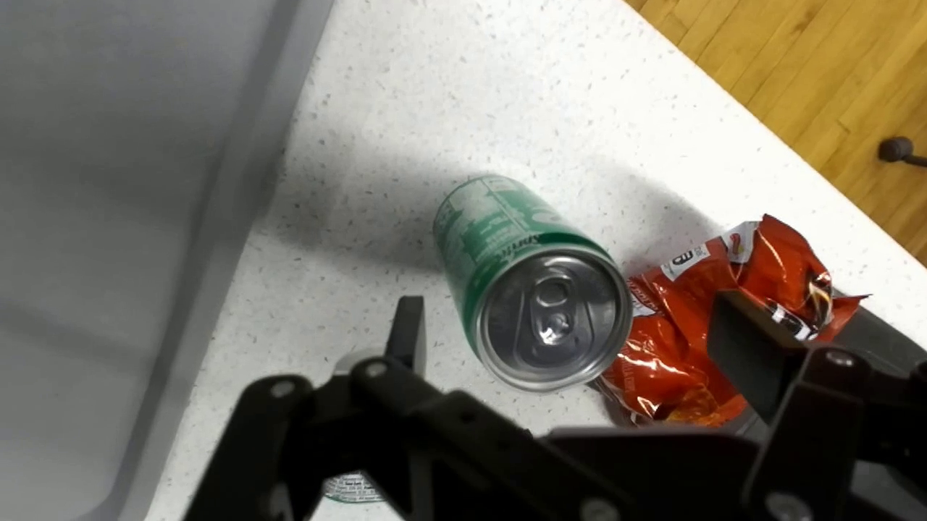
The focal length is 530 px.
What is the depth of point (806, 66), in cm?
120.6
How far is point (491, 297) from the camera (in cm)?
16.5
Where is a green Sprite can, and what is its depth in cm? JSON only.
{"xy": [539, 286], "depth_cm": 16.6}
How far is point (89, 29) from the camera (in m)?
0.202
